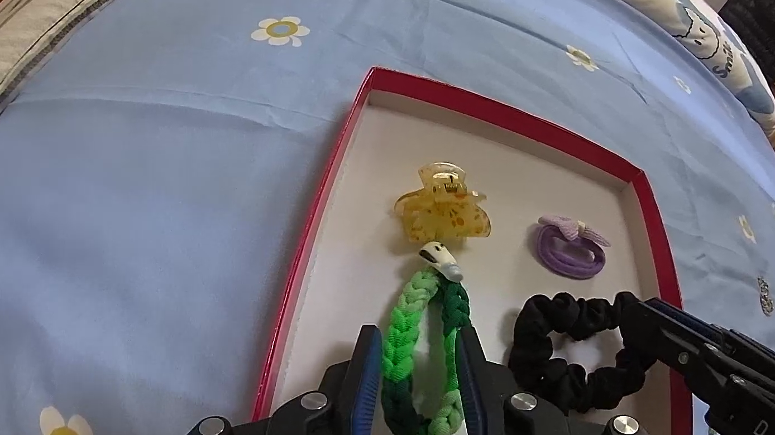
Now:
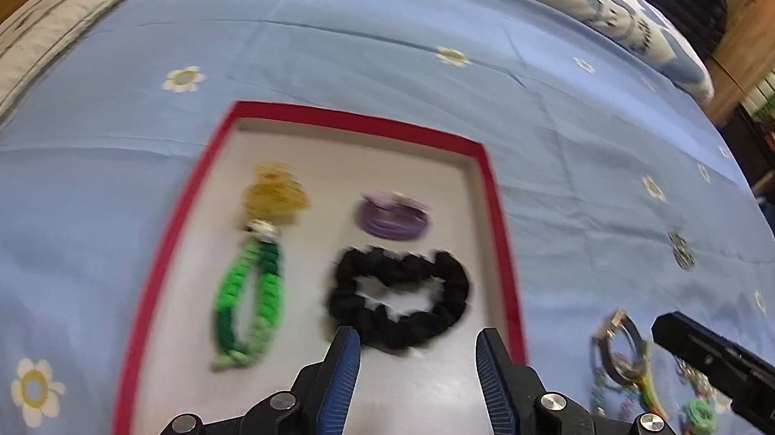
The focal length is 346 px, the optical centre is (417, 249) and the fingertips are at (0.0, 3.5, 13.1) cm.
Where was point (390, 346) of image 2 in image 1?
[577, 411]
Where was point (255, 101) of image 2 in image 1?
[395, 71]
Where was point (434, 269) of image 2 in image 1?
[616, 316]
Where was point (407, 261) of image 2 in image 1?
[597, 309]
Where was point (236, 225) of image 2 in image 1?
[387, 244]
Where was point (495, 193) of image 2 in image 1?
[663, 229]
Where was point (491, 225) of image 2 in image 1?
[655, 265]
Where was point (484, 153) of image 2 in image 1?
[647, 181]
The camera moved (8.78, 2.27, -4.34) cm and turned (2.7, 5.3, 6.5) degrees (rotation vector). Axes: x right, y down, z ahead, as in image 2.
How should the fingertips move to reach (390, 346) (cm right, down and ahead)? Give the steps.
In image 1: (577, 411)
Lens distortion: too large to triangulate
Depth by eye ≈ 19.0 cm
Right of the camera ≈ -1.6 cm
Down from the camera ≈ 5.5 cm
Offset = (right, down, depth) - fingertips = (-1.6, 5.5, 19.0) - (0.0, 3.5, 13.1) = (-1.6, 2.0, 5.9) cm
Between the fingers? no
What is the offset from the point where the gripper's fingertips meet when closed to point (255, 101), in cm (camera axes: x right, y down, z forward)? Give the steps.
In image 1: (395, 71)
Lens distortion: too large to triangulate
Depth by eye ≈ 23.5 cm
Right of the camera ≈ -12.9 cm
Down from the camera ≈ -11.8 cm
Offset = (right, down, depth) - fingertips = (-12.9, -11.8, 23.5) - (0.0, 3.5, 13.1) = (-12.9, -15.3, 10.4) cm
Between the fingers? no
